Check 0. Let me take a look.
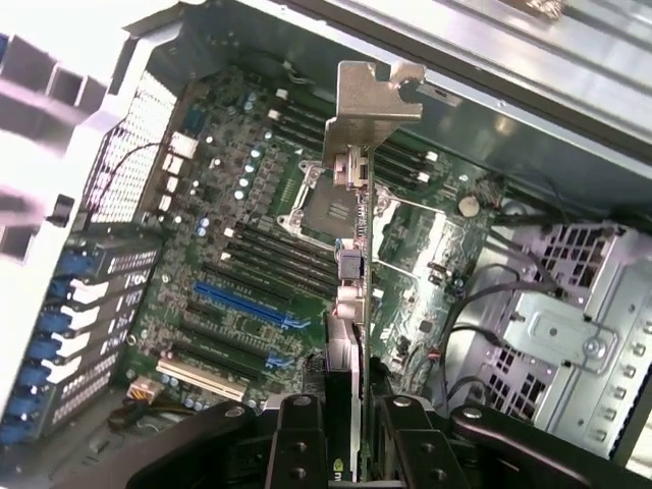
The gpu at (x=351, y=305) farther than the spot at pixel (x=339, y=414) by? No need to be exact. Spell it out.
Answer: two centimetres
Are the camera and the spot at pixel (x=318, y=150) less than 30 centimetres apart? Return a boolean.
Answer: false
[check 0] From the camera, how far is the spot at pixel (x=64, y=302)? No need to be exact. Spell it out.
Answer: twenty-seven centimetres
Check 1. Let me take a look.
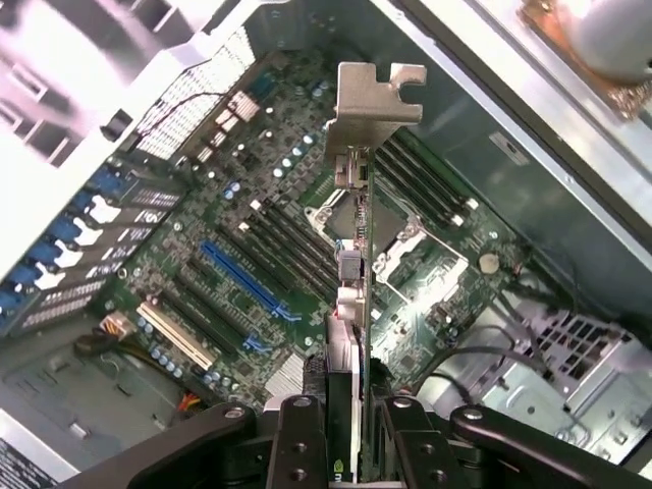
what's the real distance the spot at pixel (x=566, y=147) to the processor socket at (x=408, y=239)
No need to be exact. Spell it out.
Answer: seventeen centimetres
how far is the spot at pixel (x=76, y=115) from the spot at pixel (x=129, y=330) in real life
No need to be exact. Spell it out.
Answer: twenty-one centimetres
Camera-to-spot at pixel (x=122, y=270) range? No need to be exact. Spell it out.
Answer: thirty-eight centimetres
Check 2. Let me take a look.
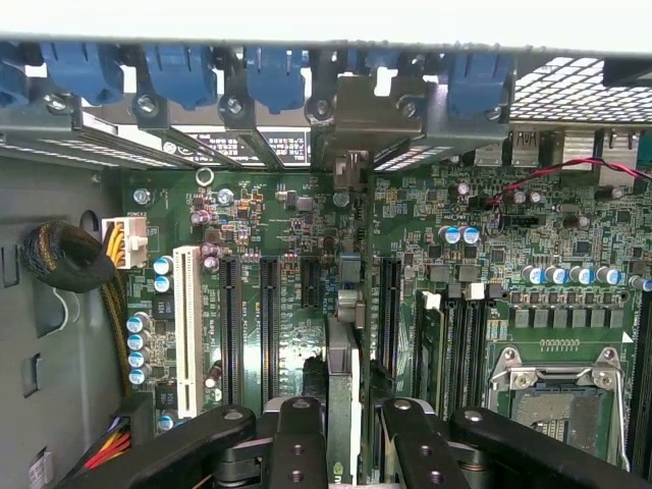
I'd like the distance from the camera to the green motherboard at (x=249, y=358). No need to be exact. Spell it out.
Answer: twenty-one centimetres
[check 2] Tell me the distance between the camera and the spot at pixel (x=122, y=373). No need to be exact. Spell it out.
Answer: twenty-one centimetres
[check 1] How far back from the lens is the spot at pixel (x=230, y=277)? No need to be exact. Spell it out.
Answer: thirty-eight centimetres
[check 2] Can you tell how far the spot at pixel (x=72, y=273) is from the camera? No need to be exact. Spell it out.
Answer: fifteen centimetres
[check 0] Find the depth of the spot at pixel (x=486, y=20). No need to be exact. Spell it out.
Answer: forty centimetres
